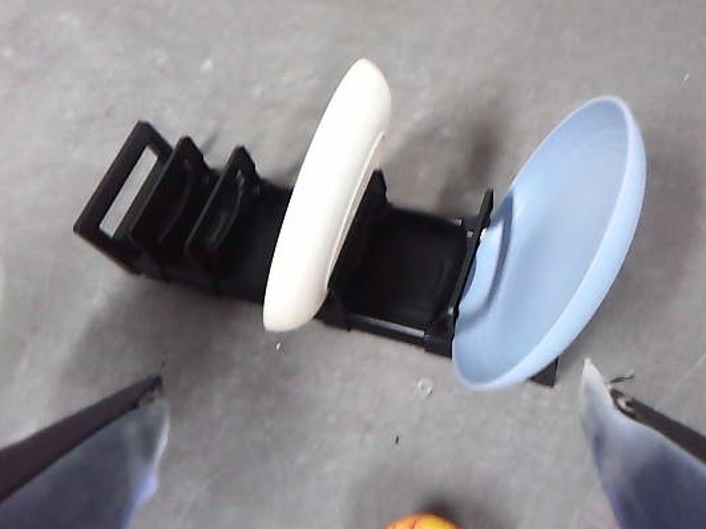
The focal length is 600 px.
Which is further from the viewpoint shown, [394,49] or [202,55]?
[202,55]

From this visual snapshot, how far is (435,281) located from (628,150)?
20.6 centimetres

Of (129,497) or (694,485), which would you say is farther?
(129,497)

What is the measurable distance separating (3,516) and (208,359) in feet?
1.456

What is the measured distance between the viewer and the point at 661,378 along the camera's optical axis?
41.6cm

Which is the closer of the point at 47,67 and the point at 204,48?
the point at 204,48

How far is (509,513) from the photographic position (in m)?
0.401

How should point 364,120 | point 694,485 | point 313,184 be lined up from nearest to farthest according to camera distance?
1. point 694,485
2. point 313,184
3. point 364,120

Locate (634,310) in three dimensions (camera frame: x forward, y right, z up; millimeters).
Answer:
(442, 212, -34)

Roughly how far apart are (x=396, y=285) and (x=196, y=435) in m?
0.201

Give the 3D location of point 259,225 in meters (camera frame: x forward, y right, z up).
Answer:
(0.559, -0.086, 0.036)

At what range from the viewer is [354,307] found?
48.7 centimetres

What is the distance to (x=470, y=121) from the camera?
1.850 feet

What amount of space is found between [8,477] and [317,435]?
388mm

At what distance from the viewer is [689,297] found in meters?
0.436

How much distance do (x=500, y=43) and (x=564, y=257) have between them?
0.308m

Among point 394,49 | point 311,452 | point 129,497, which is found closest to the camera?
point 129,497

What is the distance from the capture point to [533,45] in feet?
1.918

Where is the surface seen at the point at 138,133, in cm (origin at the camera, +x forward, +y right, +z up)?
(56.2, -19.5, 11.9)

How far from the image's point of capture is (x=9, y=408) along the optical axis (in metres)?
0.540

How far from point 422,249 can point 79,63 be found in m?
0.507

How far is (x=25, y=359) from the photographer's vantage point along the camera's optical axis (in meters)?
0.562

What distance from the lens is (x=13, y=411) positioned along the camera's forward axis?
538mm
